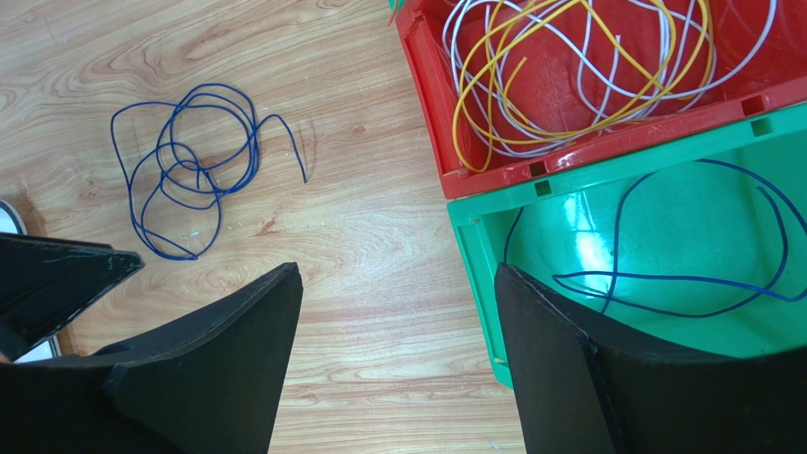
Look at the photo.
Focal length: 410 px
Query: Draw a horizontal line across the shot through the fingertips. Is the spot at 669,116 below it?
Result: no
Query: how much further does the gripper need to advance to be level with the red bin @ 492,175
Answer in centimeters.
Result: 7.1
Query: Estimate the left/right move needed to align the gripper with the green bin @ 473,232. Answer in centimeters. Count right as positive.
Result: +4.5
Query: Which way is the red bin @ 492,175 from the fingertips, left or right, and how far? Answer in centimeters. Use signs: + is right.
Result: +4.9
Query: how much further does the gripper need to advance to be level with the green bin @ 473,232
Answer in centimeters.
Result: 6.9
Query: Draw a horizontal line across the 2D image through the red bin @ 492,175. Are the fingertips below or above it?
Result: below
